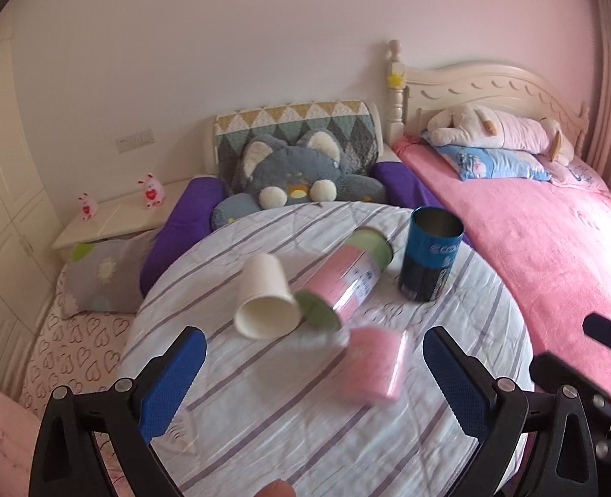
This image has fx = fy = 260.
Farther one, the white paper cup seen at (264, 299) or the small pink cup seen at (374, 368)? The white paper cup.
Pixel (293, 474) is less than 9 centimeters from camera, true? No.
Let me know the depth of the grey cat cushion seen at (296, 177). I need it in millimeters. 932 millimeters.
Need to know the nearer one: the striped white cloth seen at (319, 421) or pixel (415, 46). The striped white cloth seen at (319, 421).
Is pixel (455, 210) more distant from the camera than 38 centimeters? Yes.
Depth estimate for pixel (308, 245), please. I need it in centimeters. 42.8 centimeters.
